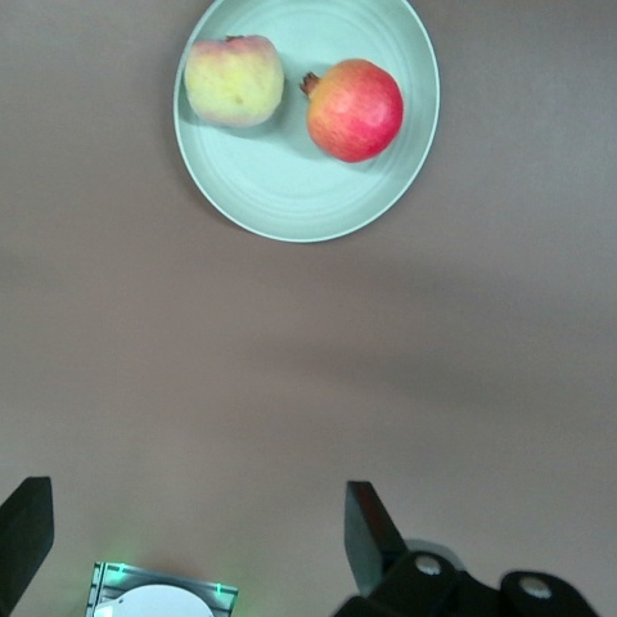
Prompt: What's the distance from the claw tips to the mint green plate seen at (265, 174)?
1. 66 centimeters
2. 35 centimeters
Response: 2. 35 centimeters

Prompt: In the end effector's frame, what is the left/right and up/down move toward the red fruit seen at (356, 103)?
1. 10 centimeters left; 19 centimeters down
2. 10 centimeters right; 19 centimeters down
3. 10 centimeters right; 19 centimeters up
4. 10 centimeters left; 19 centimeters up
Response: 3. 10 centimeters right; 19 centimeters up

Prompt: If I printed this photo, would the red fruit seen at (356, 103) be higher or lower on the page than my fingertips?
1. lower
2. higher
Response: 2. higher

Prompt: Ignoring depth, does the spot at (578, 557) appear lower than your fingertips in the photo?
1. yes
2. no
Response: 1. yes

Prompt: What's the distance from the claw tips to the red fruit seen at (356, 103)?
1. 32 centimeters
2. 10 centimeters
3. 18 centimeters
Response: 1. 32 centimeters

